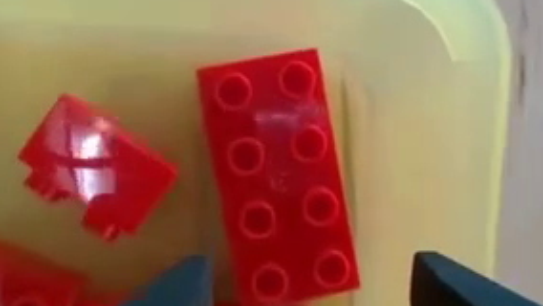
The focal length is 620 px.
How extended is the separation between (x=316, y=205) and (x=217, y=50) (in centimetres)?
5.2

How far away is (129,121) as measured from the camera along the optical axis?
172 mm

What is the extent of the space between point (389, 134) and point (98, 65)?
0.262 feet

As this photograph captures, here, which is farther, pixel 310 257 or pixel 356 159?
pixel 356 159

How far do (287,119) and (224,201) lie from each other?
2.5 cm

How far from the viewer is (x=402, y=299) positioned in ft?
0.599

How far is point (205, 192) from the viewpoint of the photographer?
0.174m

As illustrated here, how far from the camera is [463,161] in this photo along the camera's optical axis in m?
0.132

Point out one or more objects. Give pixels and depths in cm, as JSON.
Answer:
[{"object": "yellow tray", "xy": [463, 2], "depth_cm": 11.9}]

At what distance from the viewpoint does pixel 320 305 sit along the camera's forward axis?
0.177 m

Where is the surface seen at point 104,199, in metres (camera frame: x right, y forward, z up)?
(-0.038, 0.143, -0.011)

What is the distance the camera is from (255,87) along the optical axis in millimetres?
152

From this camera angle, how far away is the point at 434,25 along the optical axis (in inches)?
5.03

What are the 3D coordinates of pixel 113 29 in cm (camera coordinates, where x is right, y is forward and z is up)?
(-4.2, 17.0, 3.3)

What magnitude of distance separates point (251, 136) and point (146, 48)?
0.043 m

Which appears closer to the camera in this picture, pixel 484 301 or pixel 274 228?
pixel 484 301

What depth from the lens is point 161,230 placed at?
172mm

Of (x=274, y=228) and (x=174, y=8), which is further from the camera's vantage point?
(x=174, y=8)
